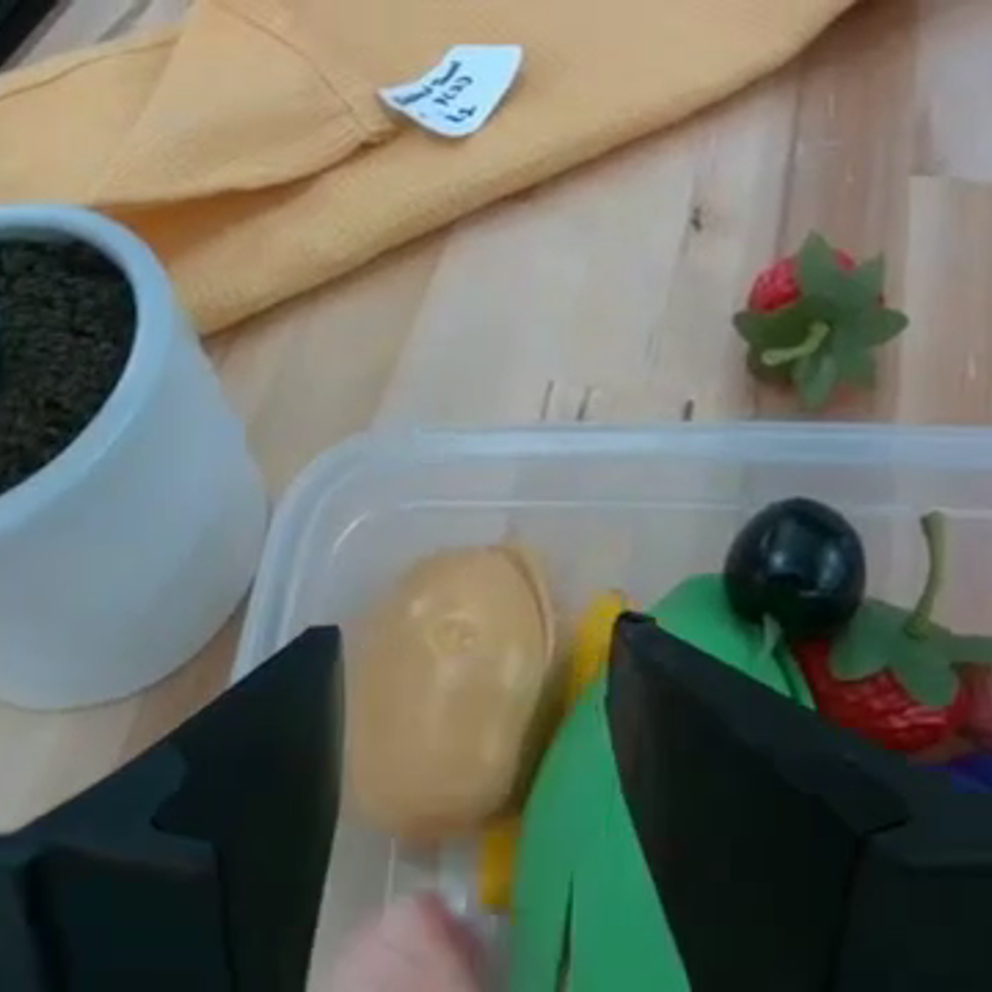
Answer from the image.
On the wrist cam picture, the tan potato at [445, 682] is away from where the fingers aim, vertically, by 3 cm down.
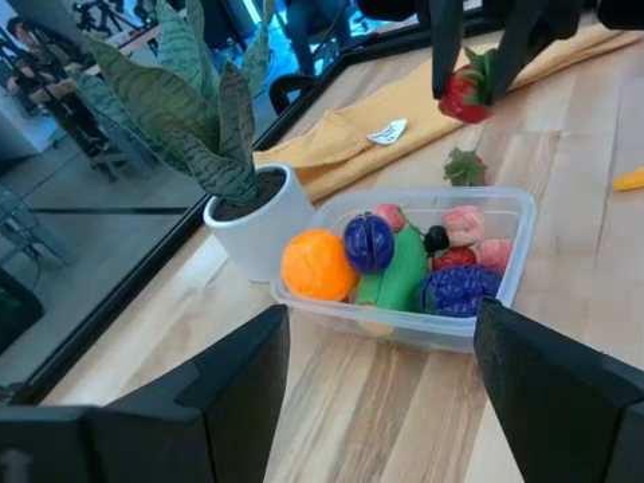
On the wrist cam picture, the red toy strawberry at [464, 95] is away from where the fingers aim, vertically, by 5 cm up.
